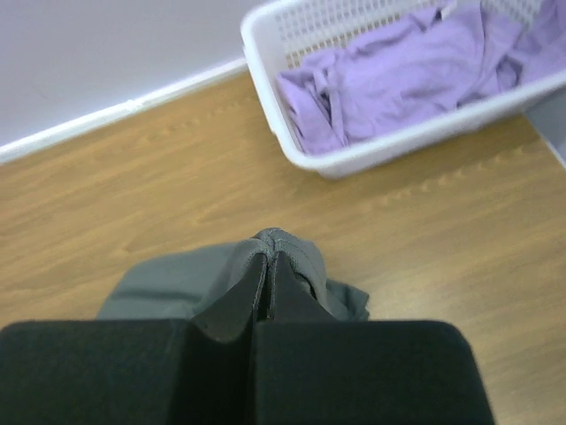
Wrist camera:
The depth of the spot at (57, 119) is 58 cm.
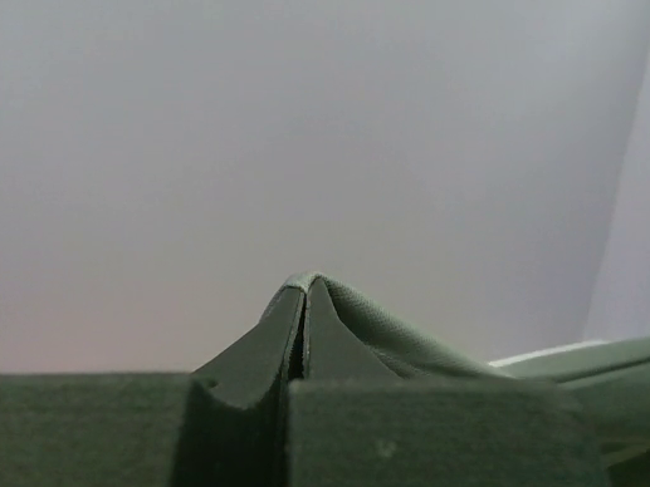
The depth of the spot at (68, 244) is 65 cm.
